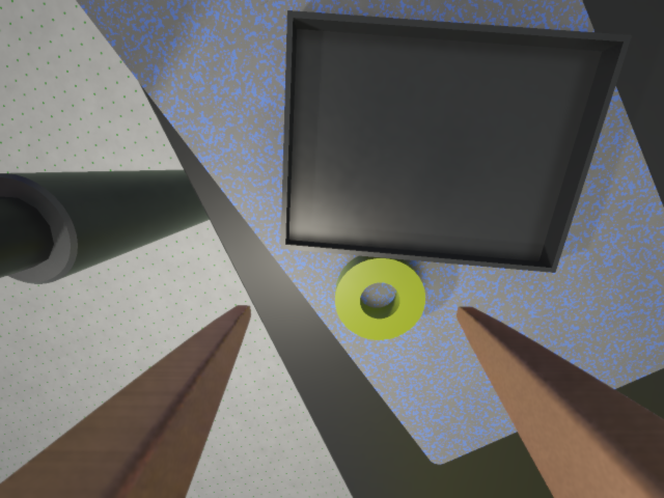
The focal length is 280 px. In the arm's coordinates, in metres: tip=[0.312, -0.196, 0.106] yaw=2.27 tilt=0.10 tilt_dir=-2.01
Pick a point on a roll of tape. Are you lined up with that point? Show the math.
Roll of tape: at (388, 314)
Where the gripper would land: (349, 245)
Offset right in the image ≈ 0.033 m
Offset up in the image ≈ -0.055 m
Image right, in the arm's axes = (cos(yaw), sin(yaw)) = (cos(2.27), sin(2.27)) = (-0.644, 0.765)
Image up, in the arm's axes = (-sin(yaw), cos(yaw)) = (-0.765, -0.644)
Move = offset right * image right + offset up * image up = 0.033 * (-0.644, 0.765) + (-0.055) * (-0.765, -0.644) = (0.021, 0.061) m
Goal = tip + move = (0.312, -0.196) + (0.021, 0.061) = (0.333, -0.135) m
Length of the move = sqrt(0.021^2 + 0.061^2) = 0.065 m
Lined up (within 0.02 m)? 0.065 >= 0.02, so no
